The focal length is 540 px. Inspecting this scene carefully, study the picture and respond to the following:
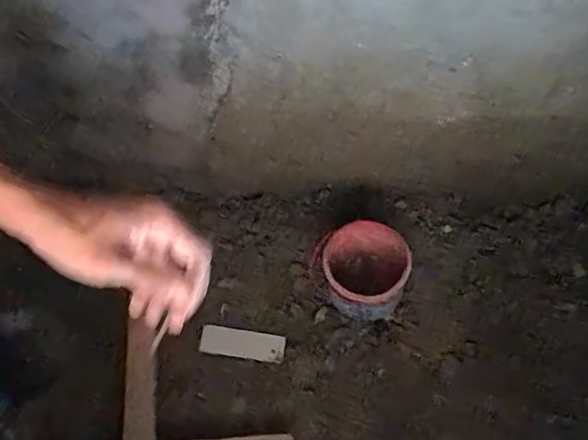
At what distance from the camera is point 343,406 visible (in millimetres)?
1223

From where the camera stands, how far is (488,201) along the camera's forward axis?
1.309 metres

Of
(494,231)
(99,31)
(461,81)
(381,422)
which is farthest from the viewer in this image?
(494,231)

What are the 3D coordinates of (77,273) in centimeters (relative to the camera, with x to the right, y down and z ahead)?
(-15.4, 3.8, 37.9)

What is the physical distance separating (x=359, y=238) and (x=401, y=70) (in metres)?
0.373

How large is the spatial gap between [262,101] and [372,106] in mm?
236

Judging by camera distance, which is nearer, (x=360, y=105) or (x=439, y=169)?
(x=360, y=105)

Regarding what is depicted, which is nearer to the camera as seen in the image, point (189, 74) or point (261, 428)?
point (189, 74)

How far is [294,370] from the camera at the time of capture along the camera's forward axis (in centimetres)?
125.6

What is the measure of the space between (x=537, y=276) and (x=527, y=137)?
0.355m

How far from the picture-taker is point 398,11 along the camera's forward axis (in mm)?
977

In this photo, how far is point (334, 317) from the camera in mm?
1288

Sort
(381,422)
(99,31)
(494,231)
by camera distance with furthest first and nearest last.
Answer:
1. (494,231)
2. (381,422)
3. (99,31)

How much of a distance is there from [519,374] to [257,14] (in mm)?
975

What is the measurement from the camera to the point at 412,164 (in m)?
1.290

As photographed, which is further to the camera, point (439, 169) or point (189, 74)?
point (439, 169)

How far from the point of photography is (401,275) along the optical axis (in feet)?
3.931

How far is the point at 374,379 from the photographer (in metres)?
1.243

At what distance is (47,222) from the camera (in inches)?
14.22

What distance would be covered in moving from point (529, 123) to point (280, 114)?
519mm

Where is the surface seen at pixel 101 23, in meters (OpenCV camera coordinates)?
(-0.340, -0.348, 0.944)

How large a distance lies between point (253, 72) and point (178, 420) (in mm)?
763

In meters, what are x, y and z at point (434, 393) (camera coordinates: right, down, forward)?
(0.317, 0.393, 1.243)
